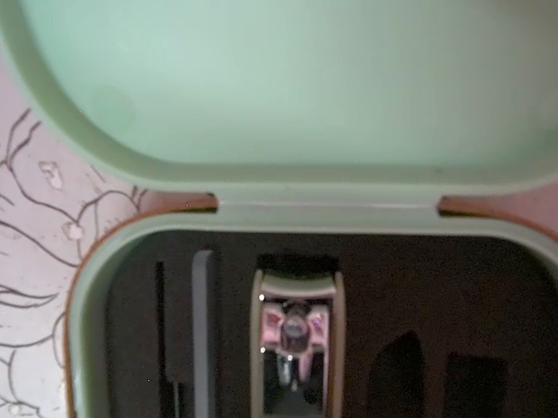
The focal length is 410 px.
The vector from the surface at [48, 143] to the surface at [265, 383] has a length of 7.7 cm.
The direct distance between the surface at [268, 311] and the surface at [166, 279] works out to 2.7 cm.
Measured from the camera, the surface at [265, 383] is 8.0 cm away.
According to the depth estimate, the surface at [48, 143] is 10.5 cm from the camera.
